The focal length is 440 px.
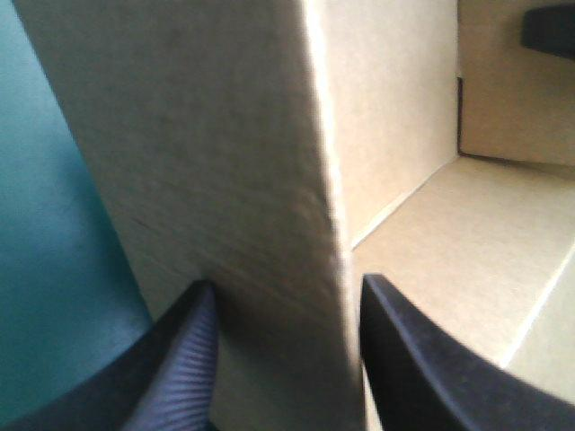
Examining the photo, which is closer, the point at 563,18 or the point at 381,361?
the point at 381,361

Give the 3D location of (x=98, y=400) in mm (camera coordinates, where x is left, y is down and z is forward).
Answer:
(28, 31, 67)

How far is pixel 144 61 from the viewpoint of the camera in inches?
3.65

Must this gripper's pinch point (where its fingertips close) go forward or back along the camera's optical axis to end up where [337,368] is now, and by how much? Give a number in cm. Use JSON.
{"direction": "back", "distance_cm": 2.5}

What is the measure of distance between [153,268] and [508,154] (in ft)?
0.858

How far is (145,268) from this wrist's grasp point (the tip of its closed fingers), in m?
0.064

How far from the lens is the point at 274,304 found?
0.101 meters

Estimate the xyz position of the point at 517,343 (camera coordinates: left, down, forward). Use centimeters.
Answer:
(-9.4, 6.1, 18.2)

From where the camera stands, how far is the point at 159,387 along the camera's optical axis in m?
0.071

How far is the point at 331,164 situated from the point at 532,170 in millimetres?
292

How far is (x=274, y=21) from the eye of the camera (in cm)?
6.5

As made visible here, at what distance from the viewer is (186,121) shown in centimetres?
9.2

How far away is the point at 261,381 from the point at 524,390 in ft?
0.255

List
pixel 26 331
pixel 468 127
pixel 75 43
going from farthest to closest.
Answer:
pixel 468 127 → pixel 26 331 → pixel 75 43

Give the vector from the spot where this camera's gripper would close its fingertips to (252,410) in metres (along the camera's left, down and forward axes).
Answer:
(0.012, 0.040, 0.027)

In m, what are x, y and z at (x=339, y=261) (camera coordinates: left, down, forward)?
(-0.010, 0.012, 0.081)

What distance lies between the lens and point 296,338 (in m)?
0.101

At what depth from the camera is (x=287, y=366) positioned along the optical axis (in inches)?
4.39

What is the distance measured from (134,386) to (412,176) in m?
0.255

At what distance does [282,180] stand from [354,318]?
0.033m

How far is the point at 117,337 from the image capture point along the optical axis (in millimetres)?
246

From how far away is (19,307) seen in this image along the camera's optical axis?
22.9 centimetres

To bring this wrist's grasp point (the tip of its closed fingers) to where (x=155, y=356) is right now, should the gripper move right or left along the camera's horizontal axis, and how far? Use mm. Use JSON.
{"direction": "left", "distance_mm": 25}

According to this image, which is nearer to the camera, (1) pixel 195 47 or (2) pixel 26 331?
(1) pixel 195 47

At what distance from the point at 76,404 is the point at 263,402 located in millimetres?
80

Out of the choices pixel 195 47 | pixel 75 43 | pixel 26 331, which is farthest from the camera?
pixel 26 331

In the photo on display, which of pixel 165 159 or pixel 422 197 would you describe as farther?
pixel 422 197
